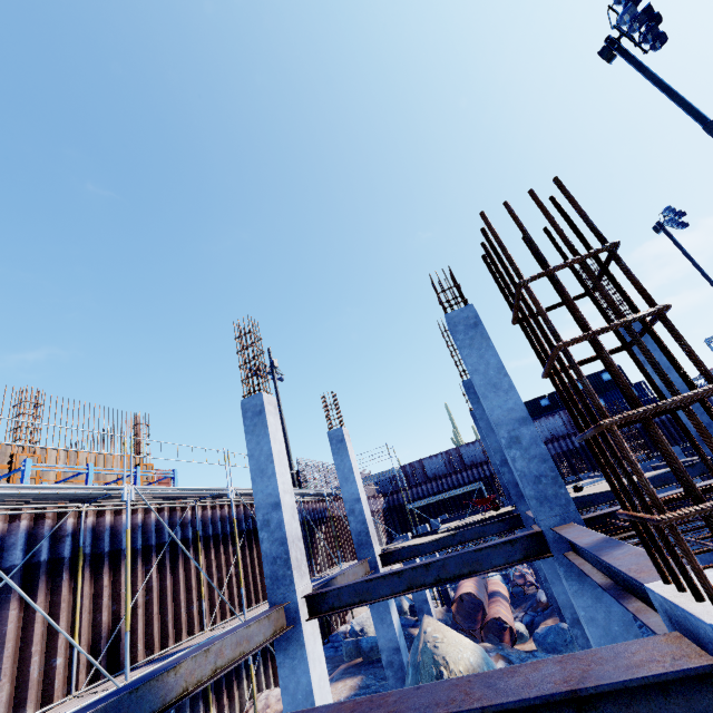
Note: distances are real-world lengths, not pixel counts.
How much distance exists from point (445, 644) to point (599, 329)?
7769 millimetres

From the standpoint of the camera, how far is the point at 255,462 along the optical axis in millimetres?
7652

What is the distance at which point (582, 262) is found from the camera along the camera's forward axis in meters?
1.86

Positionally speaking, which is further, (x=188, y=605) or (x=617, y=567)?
(x=188, y=605)

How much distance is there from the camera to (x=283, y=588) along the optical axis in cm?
659

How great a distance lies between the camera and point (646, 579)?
7.42 ft

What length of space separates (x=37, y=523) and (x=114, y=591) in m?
2.69

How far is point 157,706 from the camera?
3.91m

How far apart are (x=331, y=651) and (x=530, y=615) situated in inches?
372

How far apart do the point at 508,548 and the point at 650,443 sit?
32.4m

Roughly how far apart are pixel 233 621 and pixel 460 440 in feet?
130

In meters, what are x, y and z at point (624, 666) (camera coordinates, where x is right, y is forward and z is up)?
(1.07, 1.43, -1.24)

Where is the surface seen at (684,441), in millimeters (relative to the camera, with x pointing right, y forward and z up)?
(26545, 28844, -6895)

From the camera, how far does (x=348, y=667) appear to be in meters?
13.2

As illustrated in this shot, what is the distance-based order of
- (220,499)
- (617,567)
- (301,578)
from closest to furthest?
1. (617,567)
2. (301,578)
3. (220,499)

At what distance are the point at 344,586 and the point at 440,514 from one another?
29.7 meters

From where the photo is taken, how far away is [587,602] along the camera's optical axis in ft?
16.8

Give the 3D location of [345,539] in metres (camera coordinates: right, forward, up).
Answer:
(-0.70, 23.64, -12.15)

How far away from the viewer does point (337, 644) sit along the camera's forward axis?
16562 millimetres

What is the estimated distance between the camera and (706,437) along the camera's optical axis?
146cm

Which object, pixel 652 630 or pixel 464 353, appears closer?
pixel 652 630

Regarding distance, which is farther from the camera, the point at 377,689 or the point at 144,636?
the point at 377,689

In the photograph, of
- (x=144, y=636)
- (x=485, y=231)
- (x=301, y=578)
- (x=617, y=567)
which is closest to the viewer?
(x=485, y=231)
